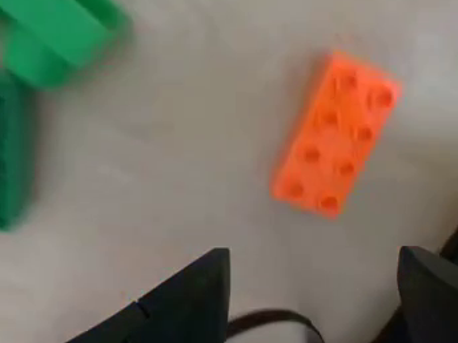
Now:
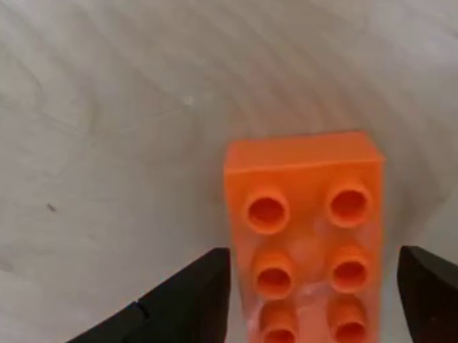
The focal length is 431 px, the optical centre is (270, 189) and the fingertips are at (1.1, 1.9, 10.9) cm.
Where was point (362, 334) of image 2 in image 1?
[351, 171]
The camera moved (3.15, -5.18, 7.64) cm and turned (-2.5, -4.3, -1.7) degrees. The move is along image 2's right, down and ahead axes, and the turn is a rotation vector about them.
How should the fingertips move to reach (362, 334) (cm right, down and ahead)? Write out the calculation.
In image 1: (351, 171)
Lens distortion: small
Without the rotation = (351, 171) rotated by (2.5, 4.3, 1.7) degrees = (386, 155)
Shift in y = 155 − 334 = -179 px
Pixels from centre = 155 − 189 = -34 px
Depth = (focal length × move down − pixels from centre × move ahead) ÷ shift = (431 × (-5.18) − (-34) × 7.64) ÷ (-179) = (-2232.58 − (-259.76)) ÷ (-179) = -1972.82 ÷ (-179) = 11.0 cm
Right of the camera = (x − centre x) × depth ÷ focal length = (362 − 270) × 11.0 ÷ 431 = 2.3 cm
Down from the camera = (y − centre y) × depth ÷ focal length = (334 − 189) × 11.0 ÷ 431 = 3.7 cm
From the fingertips = (right, down, depth) − fingertips = (2.3, 3.7, 11.0) − (1.1, 1.9, 10.9) = (1.2, 1.8, 0.1) cm
Between the fingers? maybe
